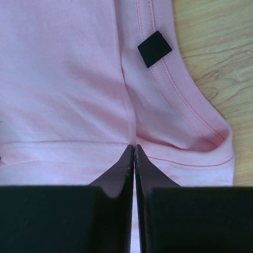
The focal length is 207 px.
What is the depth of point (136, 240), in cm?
22.3
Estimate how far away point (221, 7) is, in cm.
12.4
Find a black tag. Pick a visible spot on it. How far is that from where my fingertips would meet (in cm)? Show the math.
Where the fingertips would meet: at (134, 152), depth ~ 14.9 cm
Black tag: at (154, 49), depth ~ 13.7 cm
Forward = object depth - fingertip depth = 13.7 - 14.9 = -1.2 cm
Right of the fingertips ~ 1.3 cm
Down from the fingertips ~ -7.0 cm
Straight-line distance = sqrt(forward**2 + right**2 + down**2) = sqrt((-1.2)**2 + 1.3**2 + (-7.0)**2) = 7.2 cm
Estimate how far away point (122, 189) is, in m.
0.074
